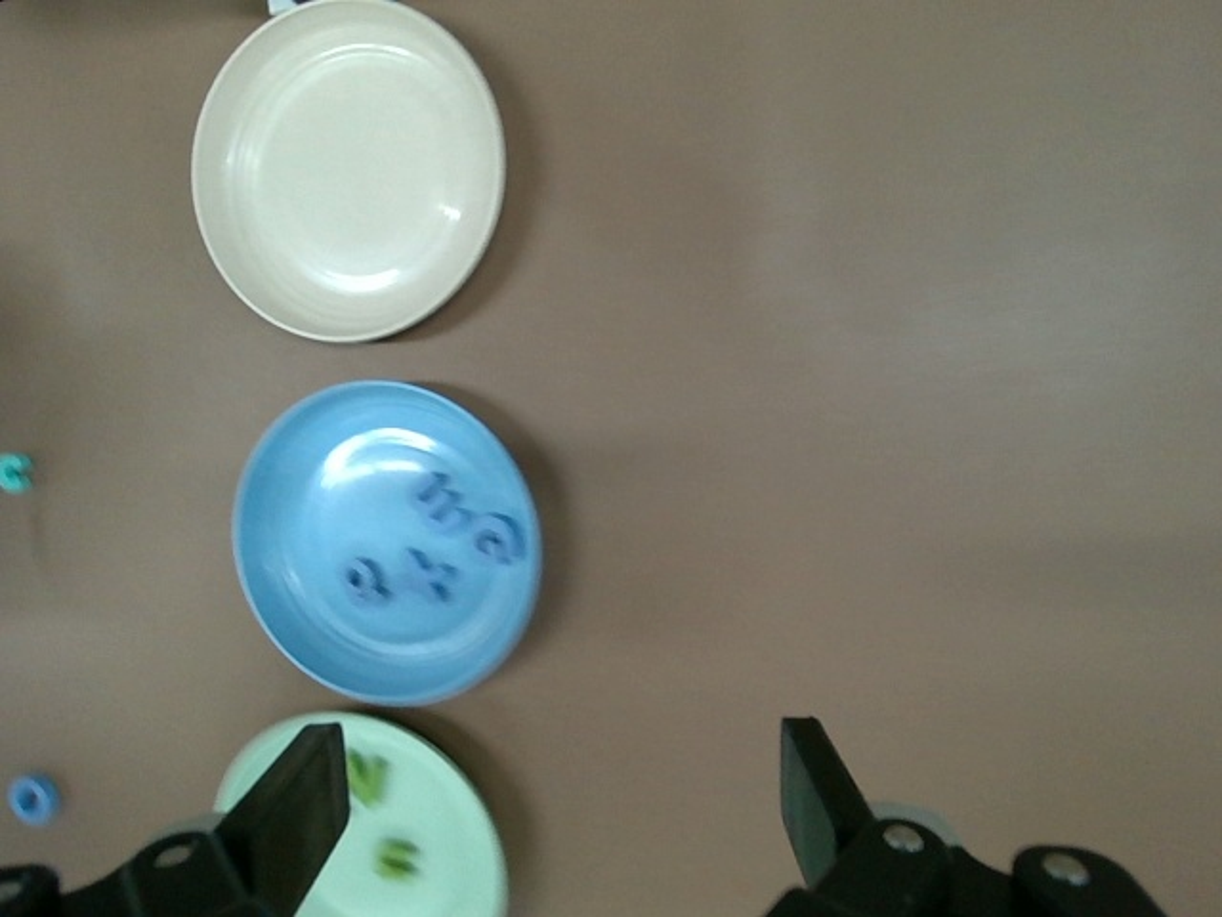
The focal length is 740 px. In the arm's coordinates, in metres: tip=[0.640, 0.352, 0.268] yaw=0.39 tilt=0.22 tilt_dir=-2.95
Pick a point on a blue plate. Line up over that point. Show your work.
Blue plate: at (388, 549)
Spot straight below the gripper: (692, 529)
Gap right in the picture ≈ -0.191 m
Gap up in the picture ≈ -0.017 m
Picture right, in the arm's axes = (cos(yaw), sin(yaw)) = (cos(0.39), sin(0.39)) = (0.925, 0.380)
Picture up, in the arm's axes = (-sin(yaw), cos(yaw)) = (-0.380, 0.925)
Move = gap right × picture right + gap up × picture up = -0.191 × (0.925, 0.380) + (-0.017) × (-0.380, 0.925) = (-0.170, -0.088) m
Target = tip + move = (0.640, 0.352) + (-0.170, -0.088) = (0.470, 0.264) m
Length of the move = √((-0.170)² + (-0.088)²) = 0.191 m
Lined up to begin with (within 0.02 m)? 0.191 ≥ 0.02, so no
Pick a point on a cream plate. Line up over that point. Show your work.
Cream plate: at (350, 153)
Spot straight below the gripper: (692, 529)
Gap right in the picture ≈ -0.208 m
Gap up in the picture ≈ 0.227 m
Picture right, in the arm's axes = (cos(yaw), sin(yaw)) = (cos(0.39), sin(0.39)) = (0.925, 0.380)
Picture up, in the arm's axes = (-sin(yaw), cos(yaw)) = (-0.380, 0.925)
Move = gap right × picture right + gap up × picture up = -0.208 × (0.925, 0.380) + 0.227 × (-0.380, 0.925) = (-0.279, 0.131) m
Target = tip + move = (0.640, 0.352) + (-0.279, 0.131) = (0.361, 0.483) m
Length of the move = √((-0.279)² + 0.131²) = 0.308 m
Lined up to begin with (within 0.02 m)? 0.308 ≥ 0.02, so no
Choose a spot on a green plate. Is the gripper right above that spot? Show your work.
Green plate: at (417, 851)
Spot straight below the gripper: (692, 529)
Gap right in the picture ≈ -0.179 m
Gap up in the picture ≈ -0.216 m
Picture right, in the arm's axes = (cos(yaw), sin(yaw)) = (cos(0.39), sin(0.39)) = (0.925, 0.380)
Picture up, in the arm's axes = (-sin(yaw), cos(yaw)) = (-0.380, 0.925)
Move = gap right × picture right + gap up × picture up = -0.179 × (0.925, 0.380) + (-0.216) × (-0.380, 0.925) = (-0.083, -0.268) m
Target = tip + move = (0.640, 0.352) + (-0.083, -0.268) = (0.557, 0.084) m
Length of the move = √((-0.083)² + (-0.268)²) = 0.281 m
Lined up (within 0.02 m)? 0.281 ≥ 0.02, so no
